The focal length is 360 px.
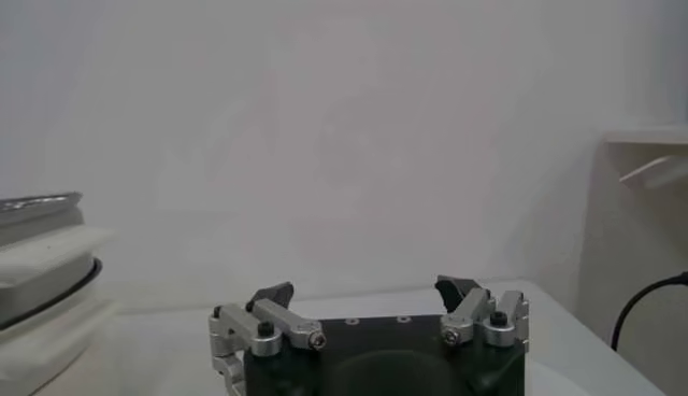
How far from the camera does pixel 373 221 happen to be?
1.912 ft

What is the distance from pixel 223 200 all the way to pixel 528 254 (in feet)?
1.695

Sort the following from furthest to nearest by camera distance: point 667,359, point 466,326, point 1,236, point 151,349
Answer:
point 667,359 > point 151,349 > point 1,236 > point 466,326

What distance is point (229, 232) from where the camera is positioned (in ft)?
1.896

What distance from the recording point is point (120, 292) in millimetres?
589

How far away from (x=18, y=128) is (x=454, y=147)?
2.186 ft

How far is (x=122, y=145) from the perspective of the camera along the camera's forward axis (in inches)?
21.43

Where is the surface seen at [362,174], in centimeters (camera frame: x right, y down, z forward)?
(2.3, -4.3, 56.7)

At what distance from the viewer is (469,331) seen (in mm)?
147

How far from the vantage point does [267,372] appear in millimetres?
132

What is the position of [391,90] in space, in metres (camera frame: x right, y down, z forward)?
(0.067, -0.169, 0.542)

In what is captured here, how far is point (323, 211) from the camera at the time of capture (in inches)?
22.68

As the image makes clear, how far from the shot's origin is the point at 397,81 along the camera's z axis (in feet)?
1.770

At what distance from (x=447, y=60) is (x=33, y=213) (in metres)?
0.523

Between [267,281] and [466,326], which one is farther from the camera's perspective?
[267,281]

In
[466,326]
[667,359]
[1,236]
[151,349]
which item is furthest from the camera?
[667,359]

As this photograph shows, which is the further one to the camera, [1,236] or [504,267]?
[504,267]

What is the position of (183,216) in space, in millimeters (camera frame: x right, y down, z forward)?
(-264, 23, 570)

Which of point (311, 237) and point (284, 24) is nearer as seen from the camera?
point (284, 24)

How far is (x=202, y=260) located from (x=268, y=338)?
1.613 ft

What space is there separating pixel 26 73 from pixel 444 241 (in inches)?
27.03

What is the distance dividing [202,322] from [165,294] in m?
0.122

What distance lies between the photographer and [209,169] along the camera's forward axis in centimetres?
55.6
